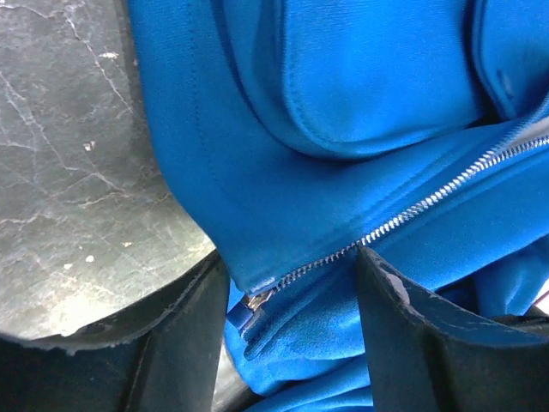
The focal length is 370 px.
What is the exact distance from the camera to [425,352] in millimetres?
67

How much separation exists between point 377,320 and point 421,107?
0.309 feet

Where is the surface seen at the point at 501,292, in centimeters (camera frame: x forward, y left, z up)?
(27.6, -17.6, -6.7)

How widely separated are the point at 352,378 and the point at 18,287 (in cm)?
19.8

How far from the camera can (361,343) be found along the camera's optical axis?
14.6 centimetres

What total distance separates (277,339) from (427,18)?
0.449 ft

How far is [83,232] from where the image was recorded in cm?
13.3

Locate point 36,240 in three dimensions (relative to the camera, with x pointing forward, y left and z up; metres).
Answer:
(0.127, 0.079, -0.011)

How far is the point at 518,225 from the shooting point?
0.160 meters

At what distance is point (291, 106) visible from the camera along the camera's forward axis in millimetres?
116

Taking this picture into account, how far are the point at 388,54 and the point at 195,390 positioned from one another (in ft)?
0.420

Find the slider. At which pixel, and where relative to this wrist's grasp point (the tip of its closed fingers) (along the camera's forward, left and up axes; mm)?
(257, 300), offset (-19, 13, -14)

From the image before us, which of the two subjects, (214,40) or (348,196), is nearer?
(214,40)

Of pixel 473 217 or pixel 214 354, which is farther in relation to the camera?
pixel 473 217

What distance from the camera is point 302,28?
10.5cm

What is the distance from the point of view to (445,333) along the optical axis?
0.063 m

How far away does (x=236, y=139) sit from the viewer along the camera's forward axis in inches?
5.20
